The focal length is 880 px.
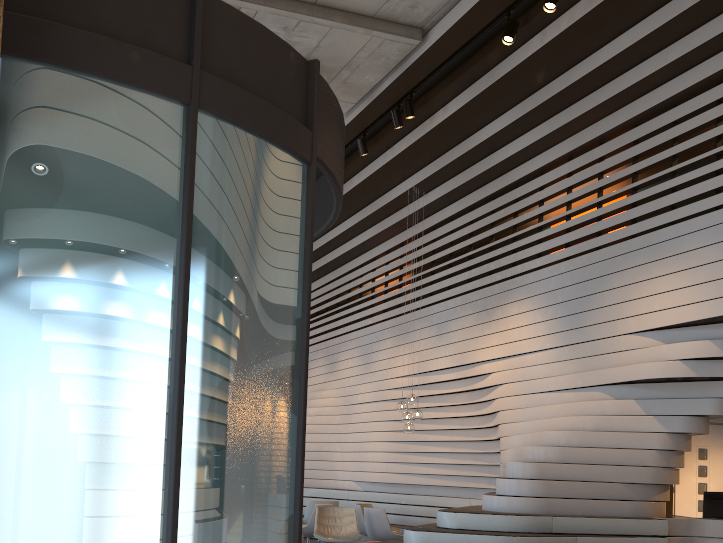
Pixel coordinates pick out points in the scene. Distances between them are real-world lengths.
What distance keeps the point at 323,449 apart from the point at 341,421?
0.69m

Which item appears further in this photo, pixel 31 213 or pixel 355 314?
pixel 355 314

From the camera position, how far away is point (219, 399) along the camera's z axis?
8.96 ft

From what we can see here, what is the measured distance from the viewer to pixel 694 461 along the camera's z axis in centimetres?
1145

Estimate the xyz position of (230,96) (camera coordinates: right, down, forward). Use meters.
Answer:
(-0.42, -0.55, 2.91)

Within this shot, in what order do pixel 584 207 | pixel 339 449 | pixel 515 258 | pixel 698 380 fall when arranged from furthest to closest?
pixel 339 449 > pixel 515 258 > pixel 584 207 > pixel 698 380

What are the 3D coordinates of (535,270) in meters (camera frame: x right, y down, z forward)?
(2.26, 0.01, 11.79)

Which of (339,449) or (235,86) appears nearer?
(235,86)

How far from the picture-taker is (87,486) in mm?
2377

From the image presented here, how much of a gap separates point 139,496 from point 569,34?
8.17 m

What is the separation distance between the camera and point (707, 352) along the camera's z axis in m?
8.88

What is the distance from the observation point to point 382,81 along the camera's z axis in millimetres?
11369

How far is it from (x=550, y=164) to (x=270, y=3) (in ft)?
13.7

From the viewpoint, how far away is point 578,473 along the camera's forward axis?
29.9 ft

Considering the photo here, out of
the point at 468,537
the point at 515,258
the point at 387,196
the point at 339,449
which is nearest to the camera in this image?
the point at 468,537

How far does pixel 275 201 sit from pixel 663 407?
736 centimetres

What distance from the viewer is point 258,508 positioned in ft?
9.27

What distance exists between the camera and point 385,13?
9948mm

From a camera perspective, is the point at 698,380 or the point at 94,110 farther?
the point at 698,380

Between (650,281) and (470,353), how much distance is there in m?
3.68

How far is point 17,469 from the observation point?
228cm

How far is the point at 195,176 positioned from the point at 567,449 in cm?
742

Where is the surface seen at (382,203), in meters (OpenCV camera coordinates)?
(0.33, -1.08, 14.73)
